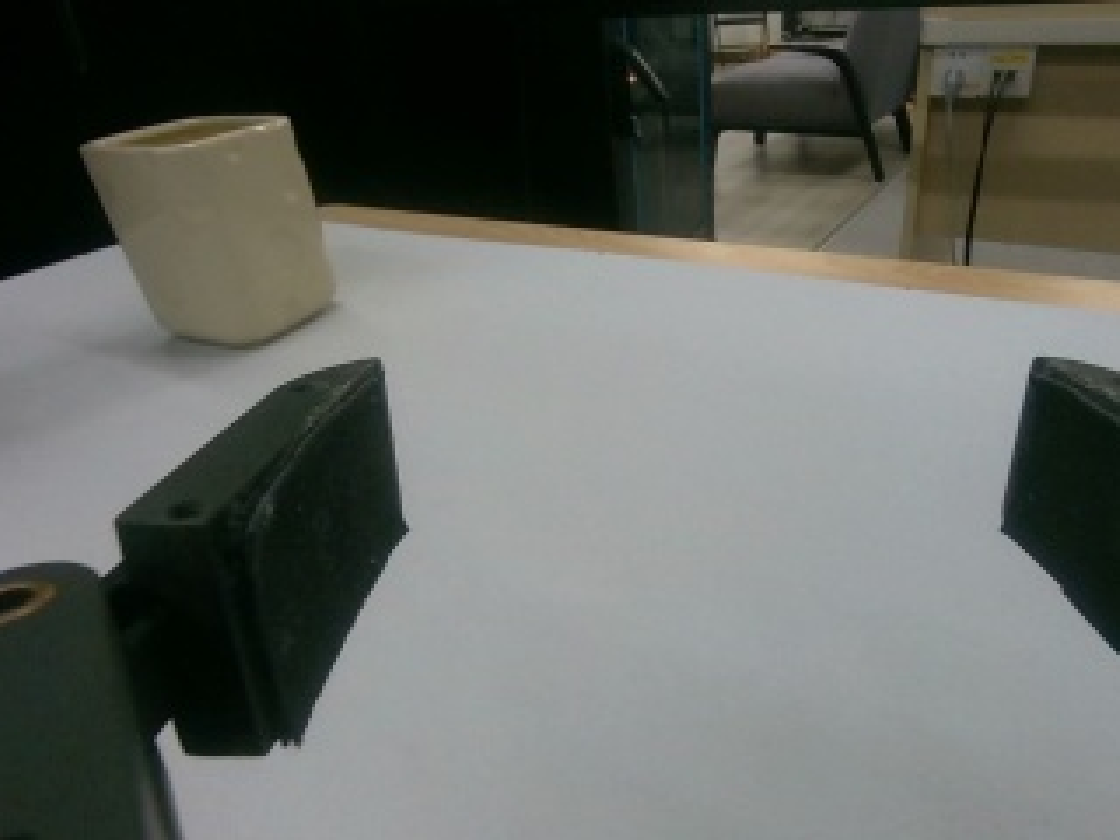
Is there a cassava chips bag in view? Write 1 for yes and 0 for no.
0
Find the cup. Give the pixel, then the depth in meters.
(215, 218), 0.378 metres
